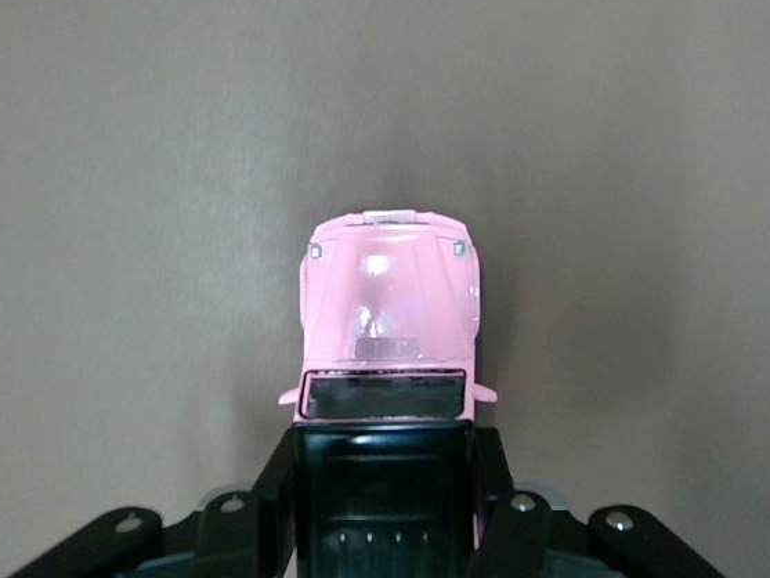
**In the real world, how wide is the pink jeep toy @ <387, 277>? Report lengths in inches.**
1.9

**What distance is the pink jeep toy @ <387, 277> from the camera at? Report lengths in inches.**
5.7

